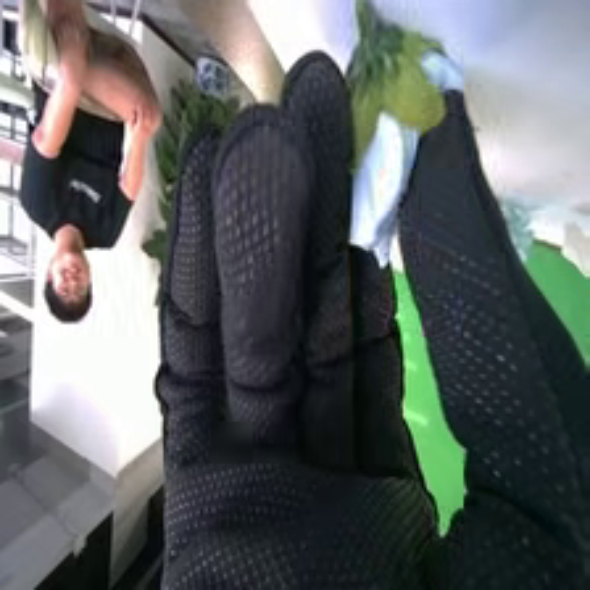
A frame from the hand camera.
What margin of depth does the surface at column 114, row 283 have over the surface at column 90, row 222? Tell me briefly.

The surface at column 114, row 283 is farther by 1.02 m.

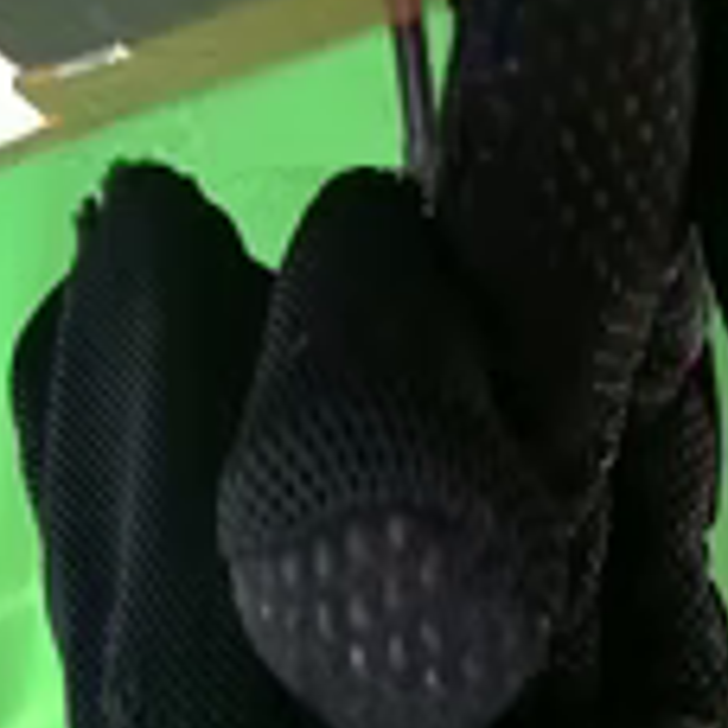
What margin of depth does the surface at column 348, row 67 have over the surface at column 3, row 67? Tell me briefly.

The surface at column 348, row 67 is farther by 1.02 m.

